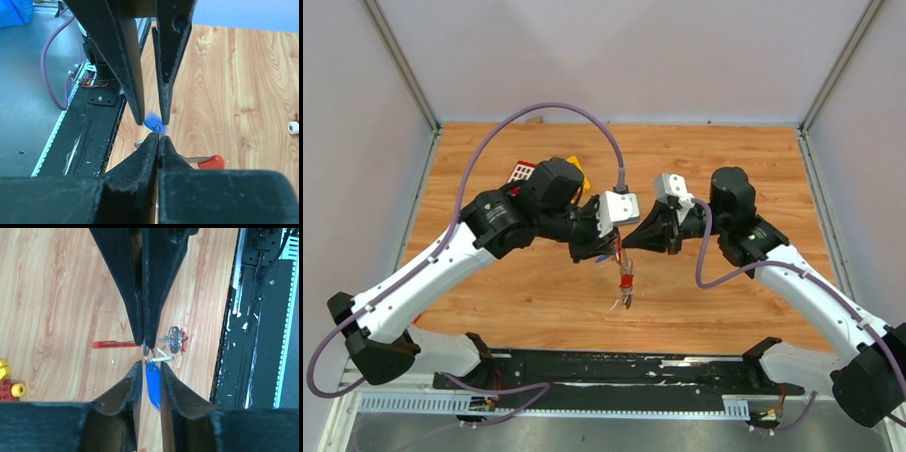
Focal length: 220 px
Pixel [112, 95] vs pixel [14, 173]: is the first one nearer the camera? -> No
how far between pixel [98, 20] and pixel [112, 95]
No need to be exact. -> Straight line: 43 centimetres.
What's the camera's distance to pixel [98, 20]? No need to be exact. -> I'd estimate 10 centimetres.
